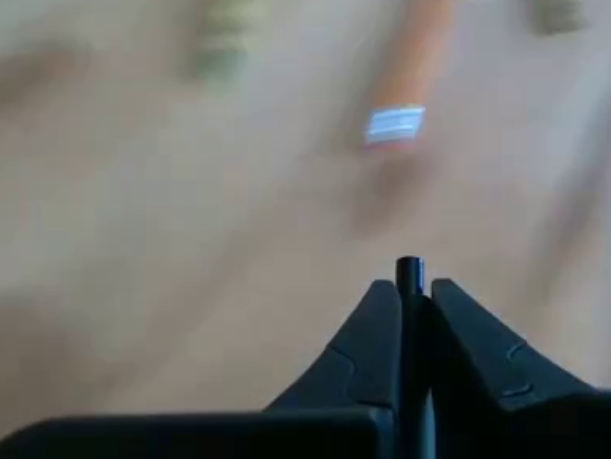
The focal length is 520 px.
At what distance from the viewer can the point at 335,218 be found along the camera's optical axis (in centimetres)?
17.4

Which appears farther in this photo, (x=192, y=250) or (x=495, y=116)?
(x=495, y=116)

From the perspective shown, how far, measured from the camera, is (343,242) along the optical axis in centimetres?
17.2

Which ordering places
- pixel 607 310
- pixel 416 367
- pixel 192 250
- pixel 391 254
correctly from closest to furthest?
pixel 416 367 < pixel 192 250 < pixel 391 254 < pixel 607 310

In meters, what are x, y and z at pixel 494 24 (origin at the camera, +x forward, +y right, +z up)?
(0.231, 0.089, 0.097)

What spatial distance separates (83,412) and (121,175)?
0.064 m

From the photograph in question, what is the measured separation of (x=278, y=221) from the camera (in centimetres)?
16.6

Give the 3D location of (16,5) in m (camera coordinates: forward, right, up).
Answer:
(0.158, -0.085, 0.066)

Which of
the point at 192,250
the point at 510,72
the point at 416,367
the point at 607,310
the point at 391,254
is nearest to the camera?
the point at 416,367

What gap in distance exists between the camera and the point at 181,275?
5.98 inches

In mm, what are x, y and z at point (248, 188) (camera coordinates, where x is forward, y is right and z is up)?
(167, -18, 13)

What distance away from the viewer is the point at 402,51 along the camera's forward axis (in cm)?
20.6

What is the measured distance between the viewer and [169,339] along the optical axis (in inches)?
5.74

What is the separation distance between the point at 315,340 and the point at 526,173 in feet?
0.392

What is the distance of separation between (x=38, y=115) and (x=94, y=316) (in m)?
0.059

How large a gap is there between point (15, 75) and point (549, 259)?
19.7 cm

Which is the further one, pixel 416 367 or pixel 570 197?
pixel 570 197

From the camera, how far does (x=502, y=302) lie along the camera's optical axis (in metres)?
0.188

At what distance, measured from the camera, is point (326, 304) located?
0.164 meters

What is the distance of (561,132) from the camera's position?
0.227m

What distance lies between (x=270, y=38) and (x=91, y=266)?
99mm

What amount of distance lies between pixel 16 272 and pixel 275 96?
9.5 cm

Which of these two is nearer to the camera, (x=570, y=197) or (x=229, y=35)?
(x=229, y=35)
